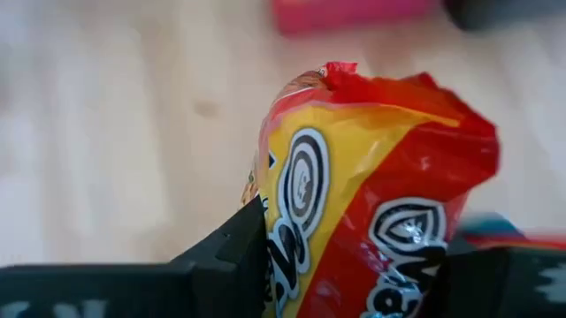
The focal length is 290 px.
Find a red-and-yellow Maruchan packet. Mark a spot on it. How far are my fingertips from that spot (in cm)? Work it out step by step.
Where the fingertips would meet: pixel (309, 208), depth ≈ 10.9 cm
Red-and-yellow Maruchan packet: pixel (378, 153), depth ≈ 6.0 cm
Ahead = object depth - fingertip depth = 6.0 - 10.9 = -4.9 cm
Right of the fingertips ≈ 0.9 cm
Down from the fingertips ≈ -2.0 cm
Straight-line distance = √(ahead² + right² + down²) = √((-4.9)² + 0.9² + (-2.0)²) = 5.4 cm
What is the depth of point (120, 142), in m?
0.292
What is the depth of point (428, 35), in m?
0.308
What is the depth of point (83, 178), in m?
0.285
